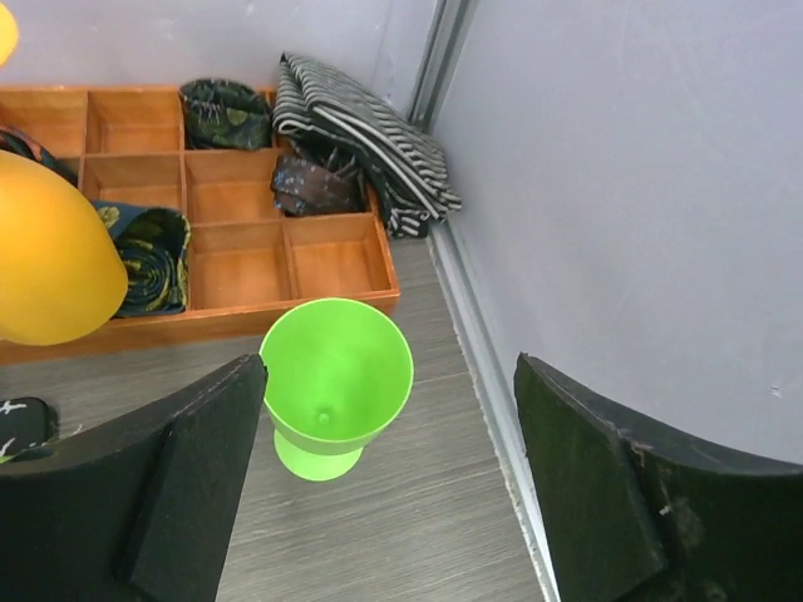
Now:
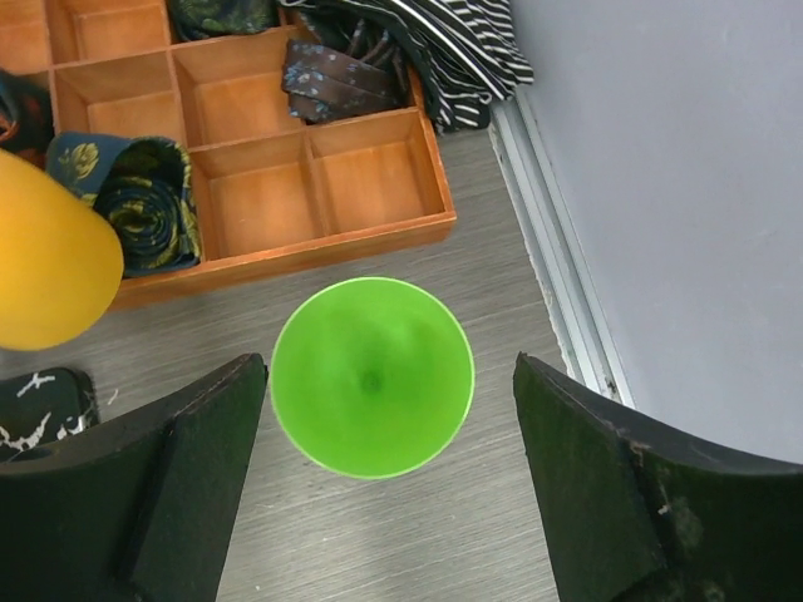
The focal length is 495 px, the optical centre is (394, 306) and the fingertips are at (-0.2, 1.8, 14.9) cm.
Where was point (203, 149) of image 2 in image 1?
[199, 226]
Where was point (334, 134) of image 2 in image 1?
[306, 228]
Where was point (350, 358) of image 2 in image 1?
[310, 387]
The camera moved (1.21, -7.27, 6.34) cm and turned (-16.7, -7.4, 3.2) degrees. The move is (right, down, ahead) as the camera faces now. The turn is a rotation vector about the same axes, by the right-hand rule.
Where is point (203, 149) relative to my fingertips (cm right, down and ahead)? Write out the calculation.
Same point in image 1: (199, 226)
Lens distortion: small
Corrected for the turn = (199, 226) rotated by (16.7, 7.4, -3.2) degrees = (248, 83)
Parallax in y = 83 - 149 = -66 px
Pixels from centre = 83 - 306 = -223 px
Depth = (focal length · move down - pixels from centre · move ahead) / parallax = (495 · (-7.27) - (-223) · 6.34) / (-66) = (-3598.65 - (-1413.82)) / (-66) = -2184.83 / (-66) = 33.1 cm
Right of the camera = (x - centre x) · depth / focal length = (203 - 394) · 33.1 / 495 = -12.8 cm
Down from the camera = (y - centre y) · depth / focal length = (149 - 306) · 33.1 / 495 = -10.5 cm
Offset = (right, down, depth) - fingertips = (-12.8, -10.5, 33.1) - (-0.2, 1.8, 14.9) = (-12.6, -12.3, 18.2) cm
Would the fingertips close on that exact spot? no
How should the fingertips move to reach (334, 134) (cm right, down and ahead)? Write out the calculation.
Same point in image 1: (306, 228)
Lens distortion: small
Corrected for the turn = (306, 228) rotated by (16.7, 7.4, -3.2) degrees = (357, 75)
Parallax in y = 75 - 134 = -59 px
Pixels from centre = 75 - 306 = -231 px
Depth = (focal length · move down - pixels from centre · move ahead) / parallax = (495 · (-7.27) - (-231) · 6.34) / (-59) = (-3598.65 - (-1464.54)) / (-59) = -2134.11 / (-59) = 36.2 cm
Right of the camera = (x - centre x) · depth / focal length = (334 - 394) · 36.2 / 495 = -4.4 cm
Down from the camera = (y - centre y) · depth / focal length = (134 - 306) · 36.2 / 495 = -12.6 cm
Offset = (right, down, depth) - fingertips = (-4.4, -12.6, 36.2) - (-0.2, 1.8, 14.9) = (-4.2, -14.4, 21.3) cm
Would the fingertips close on that exact spot? no
